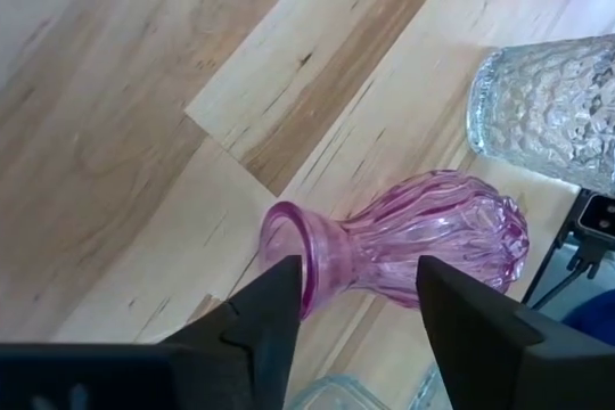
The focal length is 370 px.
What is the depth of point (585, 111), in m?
0.149
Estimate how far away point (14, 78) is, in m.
0.076
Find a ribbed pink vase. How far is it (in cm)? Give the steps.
Pixel: (454, 232)
Edges: (383, 193), (404, 306)
Size in pixels = √((404 - 383)² + (306 - 193)²) = 115 px
Real size ≈ 4.5 cm
Depth = focal length · real size / size in pixels = 370 · 4.5 / 115 = 14.5 cm
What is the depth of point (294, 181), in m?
0.133
